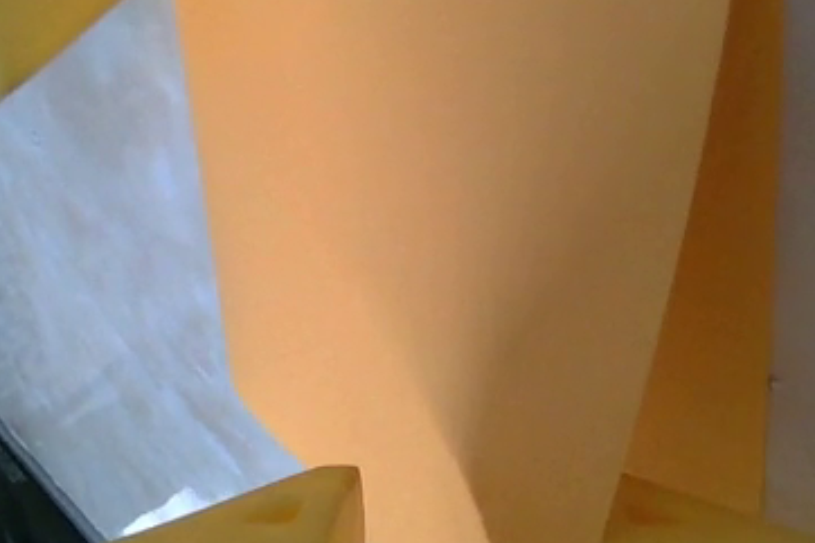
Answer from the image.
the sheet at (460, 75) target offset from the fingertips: Left 0 millimeters / up 41 millimeters / forward 22 millimeters.
